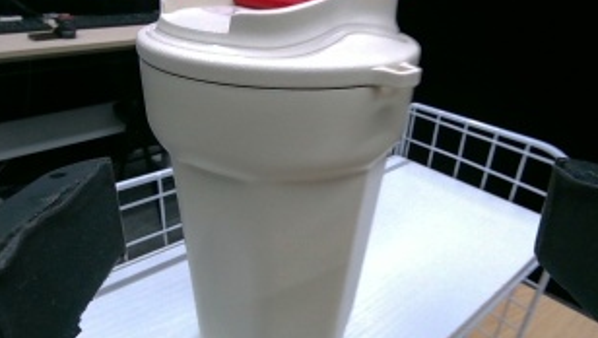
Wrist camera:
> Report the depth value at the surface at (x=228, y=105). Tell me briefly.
11 cm from the camera.
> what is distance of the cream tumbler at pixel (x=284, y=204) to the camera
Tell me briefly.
13 cm or so.
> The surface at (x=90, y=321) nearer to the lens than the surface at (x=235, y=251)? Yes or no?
no
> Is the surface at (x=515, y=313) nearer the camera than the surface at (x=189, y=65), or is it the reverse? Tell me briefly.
The surface at (x=189, y=65), by the look of it.
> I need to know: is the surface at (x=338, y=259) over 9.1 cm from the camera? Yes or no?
yes
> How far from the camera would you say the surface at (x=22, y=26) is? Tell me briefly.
That's 145 cm.
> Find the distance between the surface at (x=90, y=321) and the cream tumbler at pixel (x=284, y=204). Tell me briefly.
It's about 14 cm.
